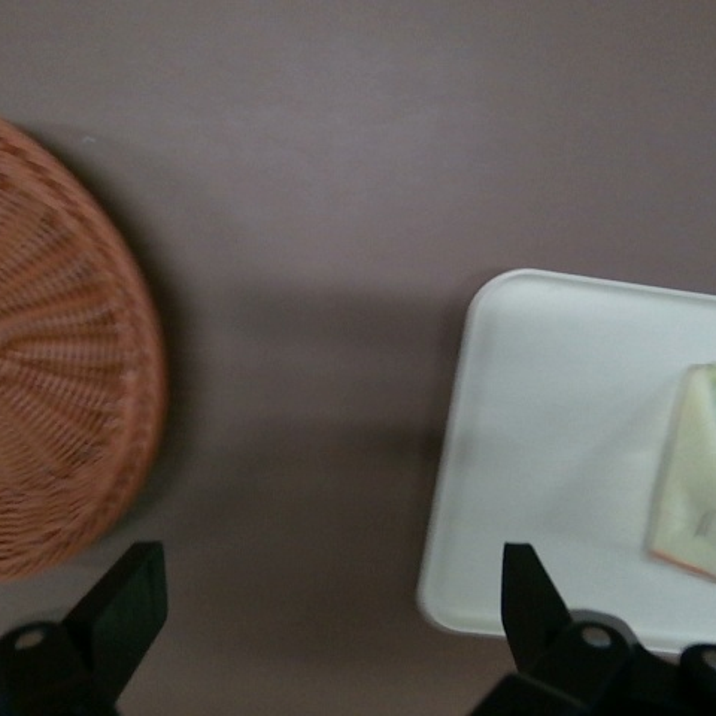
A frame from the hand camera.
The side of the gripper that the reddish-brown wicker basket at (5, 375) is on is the left.
